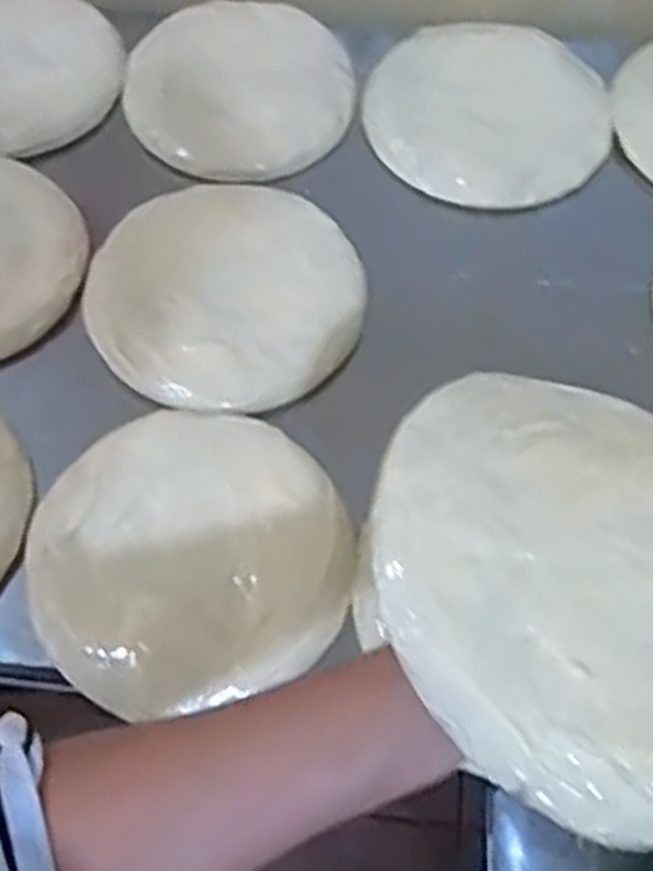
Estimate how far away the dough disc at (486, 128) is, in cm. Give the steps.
Endpoints: (360, 115), (611, 115)
Physical size ≈ 21.4 cm
Size in pixels = 611 - 360 = 251 px
Focal length ≈ 990 px
Depth = focal length × physical size / size in pixels = 990 × 21.4 / 251 = 84.4 cm
